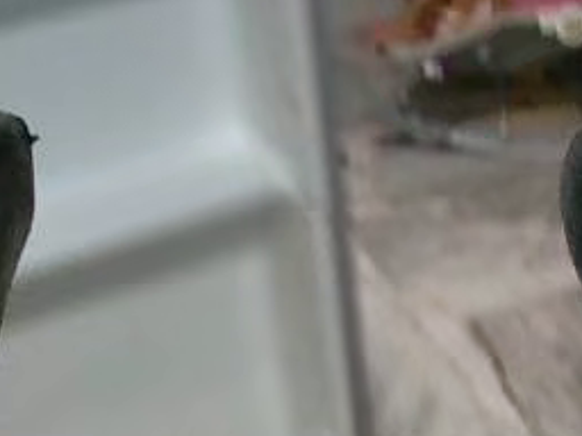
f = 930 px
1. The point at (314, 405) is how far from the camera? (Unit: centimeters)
73.8 centimeters
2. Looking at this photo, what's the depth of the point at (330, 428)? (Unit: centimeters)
74.5 centimeters
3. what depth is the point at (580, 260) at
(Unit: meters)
0.104 meters
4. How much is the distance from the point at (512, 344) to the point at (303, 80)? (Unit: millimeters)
856 millimeters
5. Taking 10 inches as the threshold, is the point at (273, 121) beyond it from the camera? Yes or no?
yes
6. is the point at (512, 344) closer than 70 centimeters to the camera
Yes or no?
no
